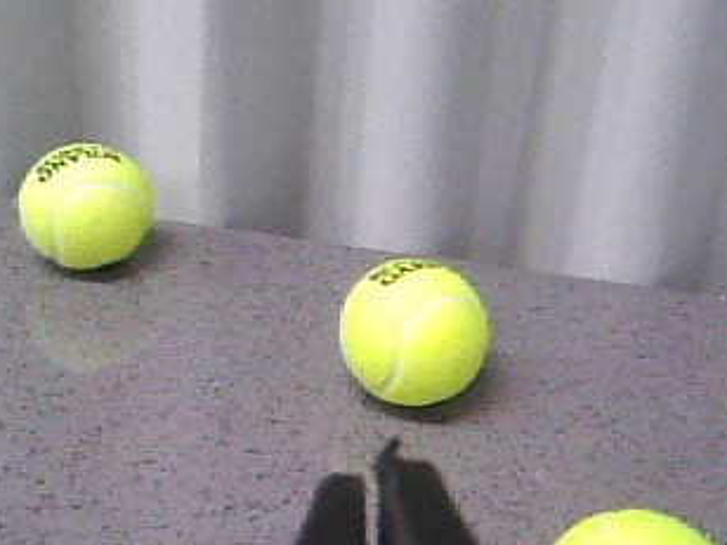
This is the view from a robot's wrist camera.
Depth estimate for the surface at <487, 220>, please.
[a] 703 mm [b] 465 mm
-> [a]
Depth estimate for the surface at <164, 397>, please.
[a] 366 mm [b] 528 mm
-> [b]
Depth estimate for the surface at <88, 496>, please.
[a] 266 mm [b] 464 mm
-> [b]
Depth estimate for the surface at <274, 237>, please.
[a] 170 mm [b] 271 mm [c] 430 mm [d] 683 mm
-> [d]
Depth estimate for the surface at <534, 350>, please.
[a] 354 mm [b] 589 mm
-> [b]
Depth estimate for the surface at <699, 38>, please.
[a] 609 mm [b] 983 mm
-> [a]
